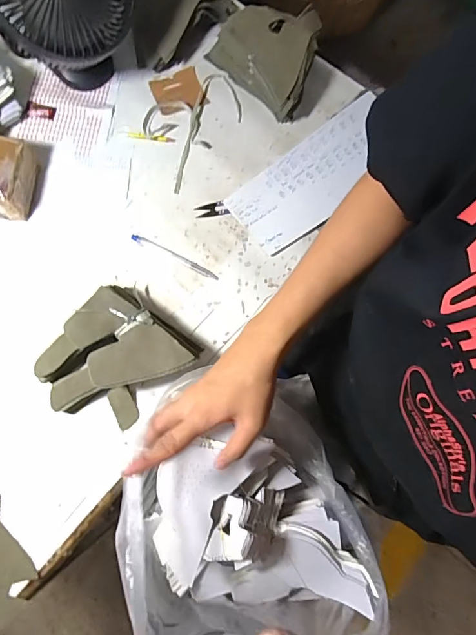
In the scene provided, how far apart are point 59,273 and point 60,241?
5.3cm

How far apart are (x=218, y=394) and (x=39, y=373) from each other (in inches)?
10.82

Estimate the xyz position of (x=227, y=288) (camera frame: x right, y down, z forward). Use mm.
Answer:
(-16, -44, 605)

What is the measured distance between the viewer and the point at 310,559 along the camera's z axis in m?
0.48

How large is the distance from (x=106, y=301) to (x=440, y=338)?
15.65 inches

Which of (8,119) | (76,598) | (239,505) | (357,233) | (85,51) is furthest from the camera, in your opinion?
(76,598)

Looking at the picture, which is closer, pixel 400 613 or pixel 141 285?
pixel 141 285

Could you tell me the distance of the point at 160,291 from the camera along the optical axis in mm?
601

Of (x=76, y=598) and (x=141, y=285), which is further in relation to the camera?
(x=76, y=598)

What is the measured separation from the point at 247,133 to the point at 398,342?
1.600 ft

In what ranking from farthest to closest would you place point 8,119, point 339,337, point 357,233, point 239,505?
point 8,119 → point 339,337 → point 239,505 → point 357,233

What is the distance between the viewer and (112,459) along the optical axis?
0.54 m

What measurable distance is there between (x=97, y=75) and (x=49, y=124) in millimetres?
116

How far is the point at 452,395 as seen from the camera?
288mm

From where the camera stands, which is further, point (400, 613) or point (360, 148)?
point (400, 613)

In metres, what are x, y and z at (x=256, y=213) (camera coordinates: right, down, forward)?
(0.028, -0.160, 0.627)

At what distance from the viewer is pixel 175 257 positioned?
612 millimetres

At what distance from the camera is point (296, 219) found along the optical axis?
0.62m

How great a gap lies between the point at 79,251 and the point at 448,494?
56.1 centimetres

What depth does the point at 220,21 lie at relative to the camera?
0.72 meters

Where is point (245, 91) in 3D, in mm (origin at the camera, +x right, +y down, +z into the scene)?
(13, -385, 696)

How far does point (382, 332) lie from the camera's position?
0.35 meters

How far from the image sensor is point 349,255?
38.5cm
